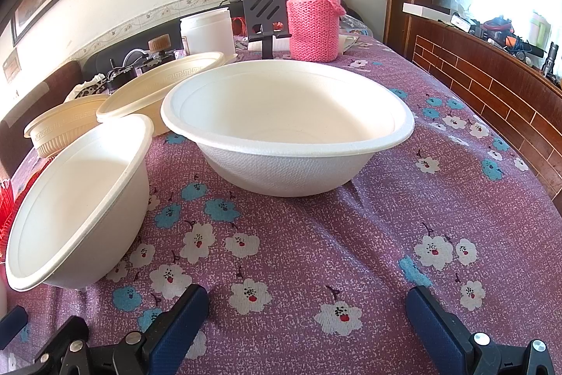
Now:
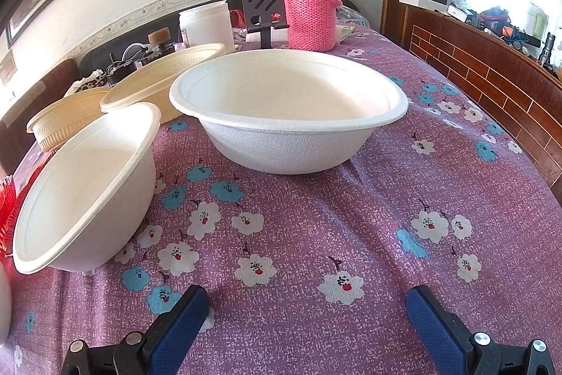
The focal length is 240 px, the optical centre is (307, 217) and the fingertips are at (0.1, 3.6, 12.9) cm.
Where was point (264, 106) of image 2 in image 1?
[261, 121]
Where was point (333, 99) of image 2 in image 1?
[335, 115]
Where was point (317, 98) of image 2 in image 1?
[318, 113]
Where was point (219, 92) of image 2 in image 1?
[214, 106]
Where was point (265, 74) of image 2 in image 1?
[264, 86]
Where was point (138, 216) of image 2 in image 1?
[130, 233]
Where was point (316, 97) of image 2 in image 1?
[316, 112]
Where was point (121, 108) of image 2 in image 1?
[117, 118]
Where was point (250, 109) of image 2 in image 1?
[246, 126]
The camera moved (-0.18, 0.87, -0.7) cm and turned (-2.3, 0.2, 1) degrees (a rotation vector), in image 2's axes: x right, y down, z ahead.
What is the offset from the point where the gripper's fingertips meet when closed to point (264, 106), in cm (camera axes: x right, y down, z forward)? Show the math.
Match in image 1: (261, 121)
Lens distortion: small
Corrected for the turn = (261, 121) rotated by (2.3, -0.2, -1) degrees = (258, 110)
Disparity in x = 258 - 264 = -6 px, too small to triangulate
Depth ~ 18.4 cm
Right of the camera ~ -3.6 cm
Down from the camera ~ -9.4 cm
From the fingertips = (right, down, depth) - fingertips = (-3.6, -9.4, 18.4) - (0.1, 3.6, 12.9) = (-3.7, -13.0, 5.5) cm
Between the fingers? no
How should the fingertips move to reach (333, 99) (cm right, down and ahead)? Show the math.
Match in image 1: (335, 115)
Lens distortion: too large to triangulate
Depth ~ 18.3 cm
Right of the camera ~ 2.2 cm
Down from the camera ~ -9.9 cm
From the fingertips = (right, down, depth) - fingertips = (2.2, -9.9, 18.3) - (0.1, 3.6, 12.9) = (2.1, -13.5, 5.4) cm
Between the fingers? no
